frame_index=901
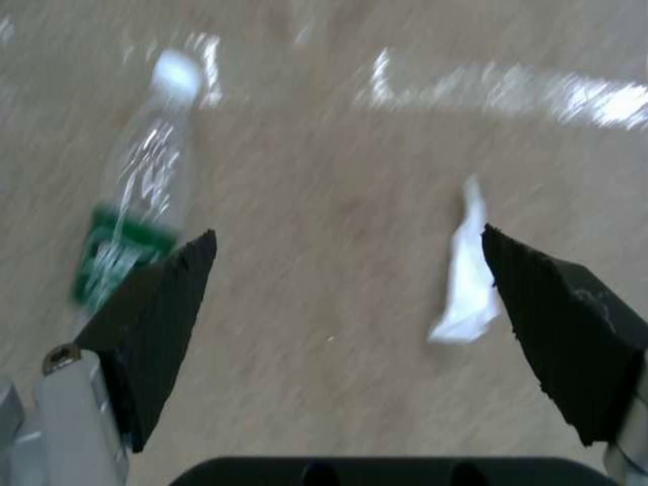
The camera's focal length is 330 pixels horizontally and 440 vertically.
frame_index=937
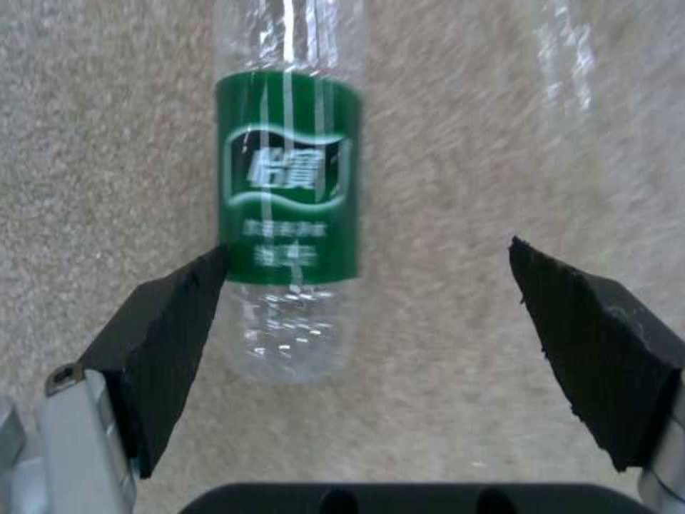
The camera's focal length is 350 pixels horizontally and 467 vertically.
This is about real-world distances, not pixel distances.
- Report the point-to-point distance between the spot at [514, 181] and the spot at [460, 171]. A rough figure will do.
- About 3 cm.
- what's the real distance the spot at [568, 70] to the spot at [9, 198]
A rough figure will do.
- About 27 cm.
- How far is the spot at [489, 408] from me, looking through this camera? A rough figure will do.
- About 20 cm.
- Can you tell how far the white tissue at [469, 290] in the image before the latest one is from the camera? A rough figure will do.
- About 37 cm.
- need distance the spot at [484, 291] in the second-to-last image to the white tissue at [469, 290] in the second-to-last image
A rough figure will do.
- About 2 cm.
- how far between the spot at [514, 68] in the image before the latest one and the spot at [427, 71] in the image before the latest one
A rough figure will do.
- About 13 cm.
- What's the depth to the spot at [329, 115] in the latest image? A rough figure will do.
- About 13 cm.
